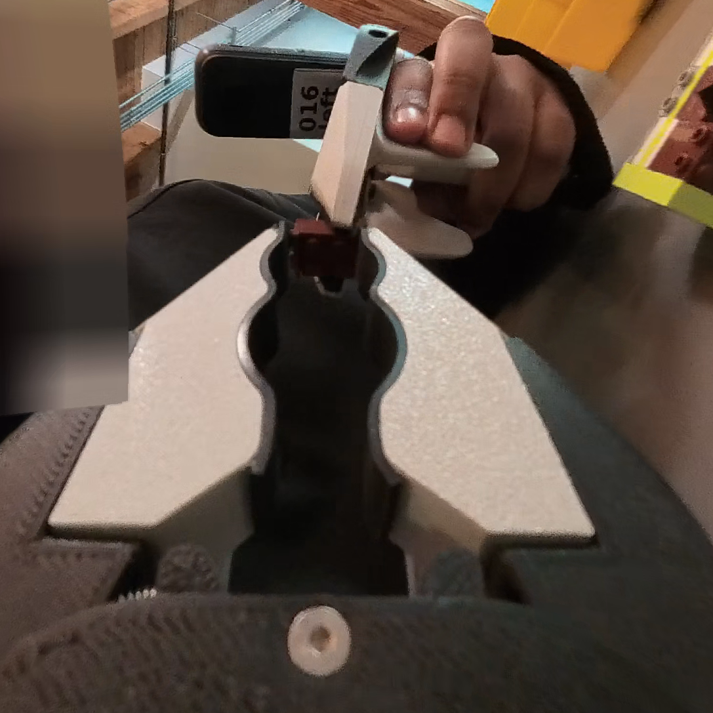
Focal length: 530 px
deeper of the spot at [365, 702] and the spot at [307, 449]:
the spot at [307, 449]
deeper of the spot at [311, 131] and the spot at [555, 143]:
the spot at [311, 131]
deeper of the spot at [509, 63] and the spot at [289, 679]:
the spot at [509, 63]
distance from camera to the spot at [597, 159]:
24.3 cm
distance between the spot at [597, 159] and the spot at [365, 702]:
25.4 cm
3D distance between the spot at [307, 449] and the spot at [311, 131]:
16.7 cm
